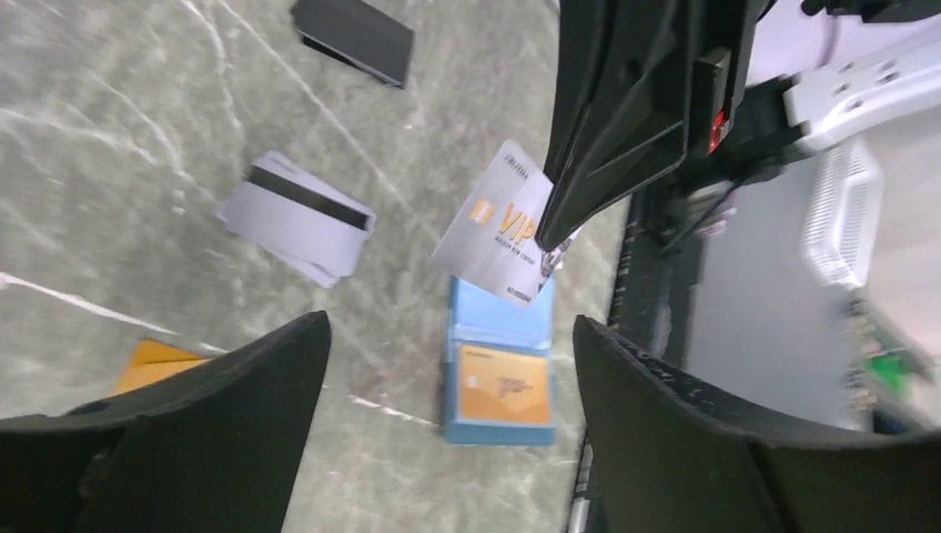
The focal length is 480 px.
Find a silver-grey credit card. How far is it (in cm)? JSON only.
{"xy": [499, 228], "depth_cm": 19.3}
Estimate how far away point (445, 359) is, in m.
0.370
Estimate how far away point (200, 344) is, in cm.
28.5
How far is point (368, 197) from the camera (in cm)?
36.1
